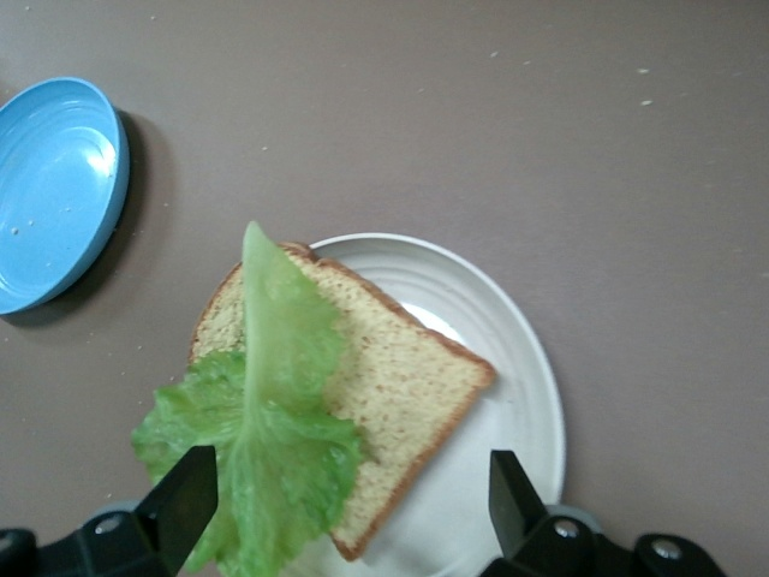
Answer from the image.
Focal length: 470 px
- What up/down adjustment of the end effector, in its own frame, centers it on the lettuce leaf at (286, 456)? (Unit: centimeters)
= 2.2 down
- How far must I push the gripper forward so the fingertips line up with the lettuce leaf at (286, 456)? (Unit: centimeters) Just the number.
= 4.8
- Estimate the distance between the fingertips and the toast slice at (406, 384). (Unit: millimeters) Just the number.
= 65
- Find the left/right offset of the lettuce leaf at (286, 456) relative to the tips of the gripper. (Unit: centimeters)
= 3.5 to the left
